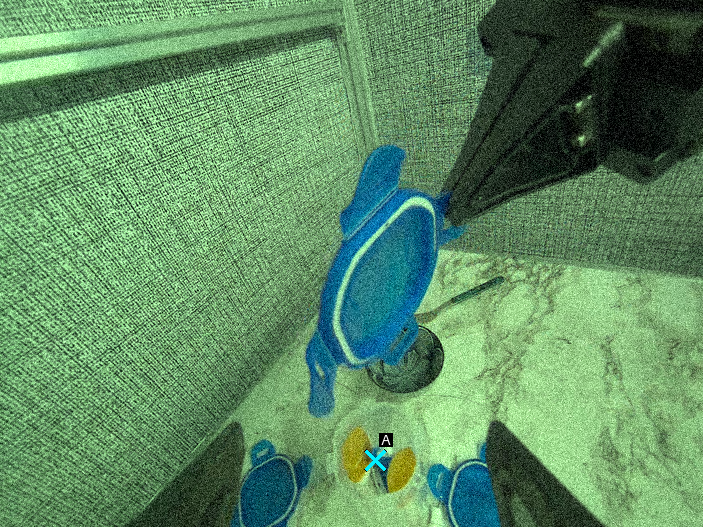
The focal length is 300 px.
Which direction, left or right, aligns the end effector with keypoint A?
right

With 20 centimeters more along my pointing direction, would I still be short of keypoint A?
no

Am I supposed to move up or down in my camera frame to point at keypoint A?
down

